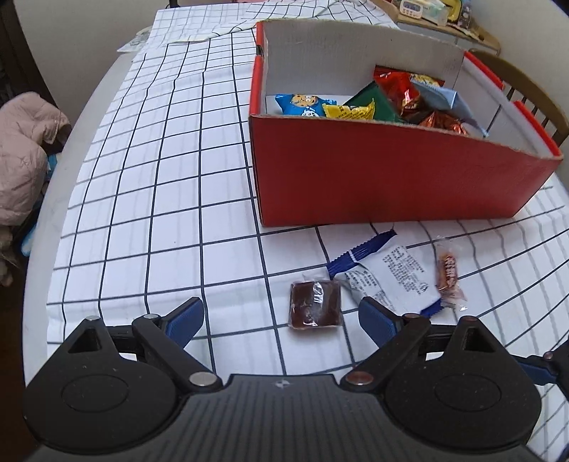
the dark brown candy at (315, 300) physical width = 0.033 m
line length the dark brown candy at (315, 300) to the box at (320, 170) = 0.082 m
